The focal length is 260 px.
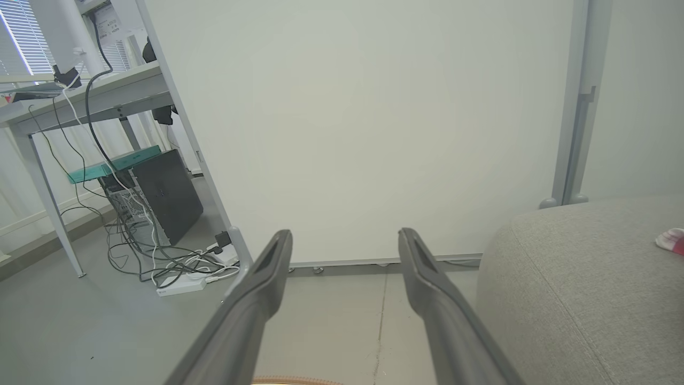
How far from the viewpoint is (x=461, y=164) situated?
0.647 meters

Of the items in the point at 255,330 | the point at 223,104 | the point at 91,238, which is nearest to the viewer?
the point at 255,330

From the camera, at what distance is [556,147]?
59.1cm

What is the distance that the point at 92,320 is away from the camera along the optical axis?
89.3 cm

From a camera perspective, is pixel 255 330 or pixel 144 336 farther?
pixel 144 336

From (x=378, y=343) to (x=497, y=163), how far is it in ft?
1.672

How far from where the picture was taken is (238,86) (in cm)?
65.2

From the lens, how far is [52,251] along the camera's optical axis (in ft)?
5.270

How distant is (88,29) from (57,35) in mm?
123

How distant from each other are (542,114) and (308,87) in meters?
0.529

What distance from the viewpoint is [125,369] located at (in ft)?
2.194

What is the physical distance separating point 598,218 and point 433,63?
40.8 centimetres

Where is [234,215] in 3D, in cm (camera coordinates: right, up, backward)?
(-33.4, -7.9, -83.3)

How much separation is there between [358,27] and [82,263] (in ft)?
5.852

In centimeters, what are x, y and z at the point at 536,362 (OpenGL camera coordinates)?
(21.1, -18.7, -27.5)

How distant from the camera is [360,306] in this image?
726 mm

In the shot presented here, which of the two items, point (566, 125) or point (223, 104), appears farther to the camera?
point (223, 104)

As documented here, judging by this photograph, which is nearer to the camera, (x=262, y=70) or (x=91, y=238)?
(x=262, y=70)

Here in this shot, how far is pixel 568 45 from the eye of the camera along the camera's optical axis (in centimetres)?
51.2

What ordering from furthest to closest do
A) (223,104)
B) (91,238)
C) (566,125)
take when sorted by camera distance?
1. (91,238)
2. (223,104)
3. (566,125)

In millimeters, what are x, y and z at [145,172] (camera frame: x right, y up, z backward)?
(-915, 82, -1224)

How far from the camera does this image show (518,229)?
408mm

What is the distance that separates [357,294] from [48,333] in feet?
3.628
